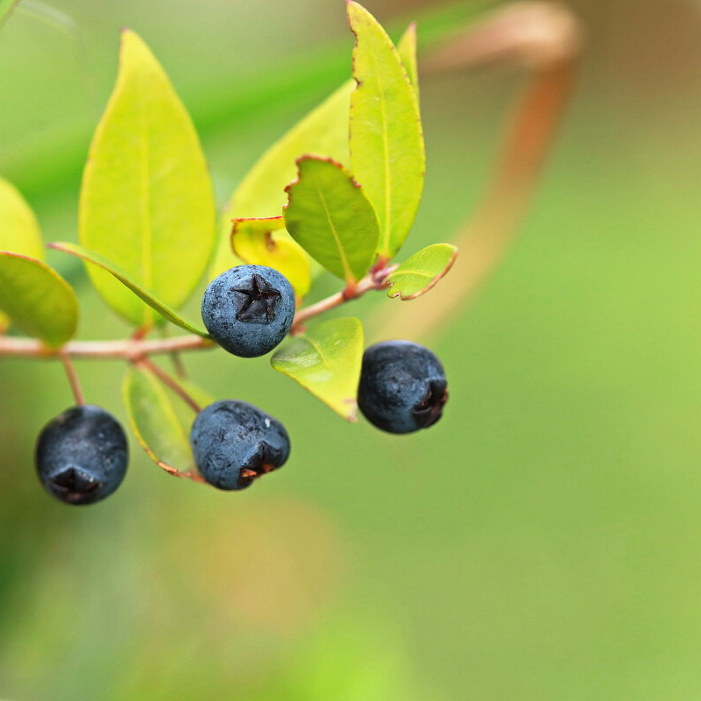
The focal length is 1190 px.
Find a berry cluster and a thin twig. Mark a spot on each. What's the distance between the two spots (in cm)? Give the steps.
Berry cluster: pixel (230, 422), depth ≈ 10.4 cm
Thin twig: pixel (168, 381), depth ≈ 11.4 cm
Gap in the image plane ≈ 0.7 cm
Depth gap = 11.4 - 10.4 = 1.0 cm
Distance = √(gap in the image plane² + depth gap²) = √(0.7² + 1.0²) = 1.2 cm
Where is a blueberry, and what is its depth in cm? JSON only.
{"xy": [237, 443], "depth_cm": 10.3}
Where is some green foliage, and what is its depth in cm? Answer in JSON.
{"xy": [146, 190], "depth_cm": 11.2}
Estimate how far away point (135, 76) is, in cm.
10.7
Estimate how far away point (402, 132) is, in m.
0.102
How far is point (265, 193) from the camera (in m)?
0.118
